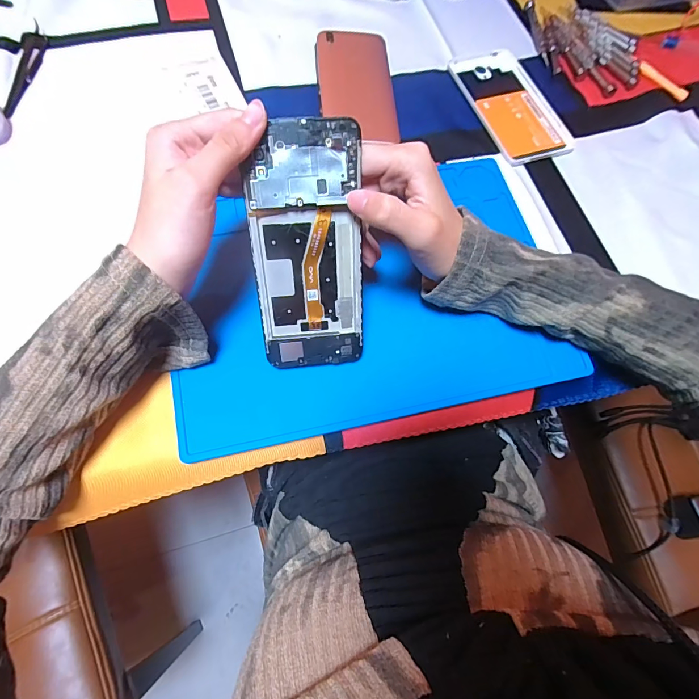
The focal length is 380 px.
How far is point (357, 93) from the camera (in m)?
0.377
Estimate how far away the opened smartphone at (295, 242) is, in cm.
24.6
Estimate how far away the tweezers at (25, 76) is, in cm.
37.1
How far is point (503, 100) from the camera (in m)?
0.386
